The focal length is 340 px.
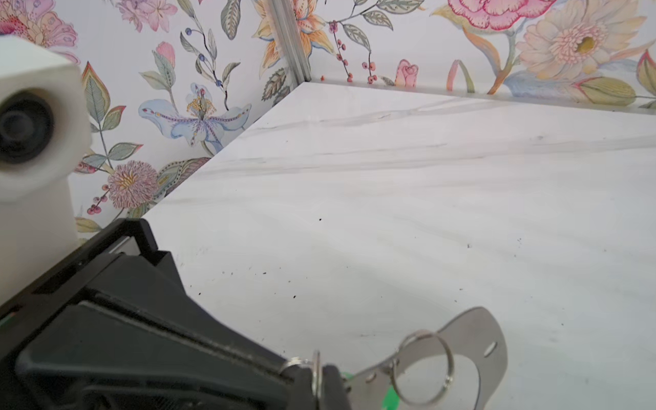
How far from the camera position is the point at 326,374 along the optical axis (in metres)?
0.089

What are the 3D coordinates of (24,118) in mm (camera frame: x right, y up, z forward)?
(-79, 21, 85)

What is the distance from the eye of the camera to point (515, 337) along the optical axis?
12.12 inches

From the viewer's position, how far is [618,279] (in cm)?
31.9

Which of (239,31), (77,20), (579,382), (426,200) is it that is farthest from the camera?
(239,31)

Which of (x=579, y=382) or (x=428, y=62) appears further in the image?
(x=428, y=62)

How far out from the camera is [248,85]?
74.9 centimetres

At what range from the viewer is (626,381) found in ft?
0.879

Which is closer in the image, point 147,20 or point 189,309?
point 189,309

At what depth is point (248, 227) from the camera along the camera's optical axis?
1.616 feet

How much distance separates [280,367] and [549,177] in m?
0.425

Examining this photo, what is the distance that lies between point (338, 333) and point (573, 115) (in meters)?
0.422

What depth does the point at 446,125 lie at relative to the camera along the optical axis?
54.2 centimetres

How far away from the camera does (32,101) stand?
0.086m

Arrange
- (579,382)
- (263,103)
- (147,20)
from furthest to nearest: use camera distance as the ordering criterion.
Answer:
1. (263,103)
2. (147,20)
3. (579,382)

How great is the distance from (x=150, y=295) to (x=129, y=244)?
4.8cm

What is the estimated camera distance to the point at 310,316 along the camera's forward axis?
1.211 feet

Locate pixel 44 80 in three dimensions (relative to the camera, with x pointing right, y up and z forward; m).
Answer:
(-0.071, 0.029, 0.082)

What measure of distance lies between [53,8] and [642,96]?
826 millimetres

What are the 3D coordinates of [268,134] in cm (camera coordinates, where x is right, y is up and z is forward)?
(-11.8, 13.0, 66.4)

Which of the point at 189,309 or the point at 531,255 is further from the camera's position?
the point at 531,255

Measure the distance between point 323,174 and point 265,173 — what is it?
10.8 cm

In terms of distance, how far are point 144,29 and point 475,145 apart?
0.562 m
